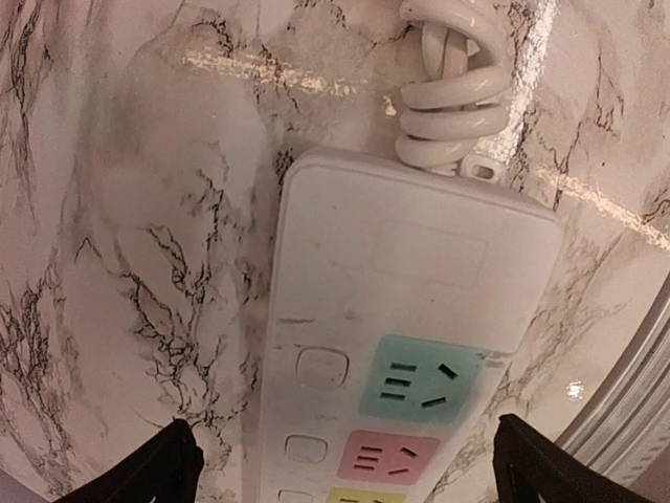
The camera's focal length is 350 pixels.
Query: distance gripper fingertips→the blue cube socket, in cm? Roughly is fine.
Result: Around 3 cm, I'd say.
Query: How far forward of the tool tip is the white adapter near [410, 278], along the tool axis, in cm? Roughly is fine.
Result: Looks like 2 cm.
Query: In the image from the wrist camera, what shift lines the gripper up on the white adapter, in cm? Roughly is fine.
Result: 2 cm to the right and 4 cm up, then it's aligned.
